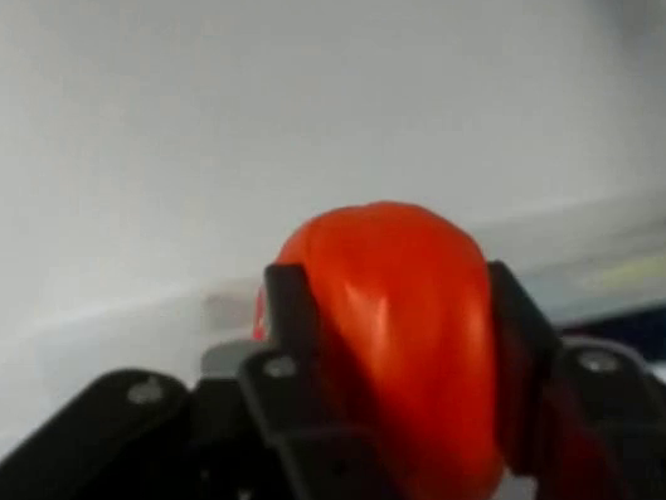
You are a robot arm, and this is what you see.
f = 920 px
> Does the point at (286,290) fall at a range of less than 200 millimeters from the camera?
Yes
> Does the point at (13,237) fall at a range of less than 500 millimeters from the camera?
Yes
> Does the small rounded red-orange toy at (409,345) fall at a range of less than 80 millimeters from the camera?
No
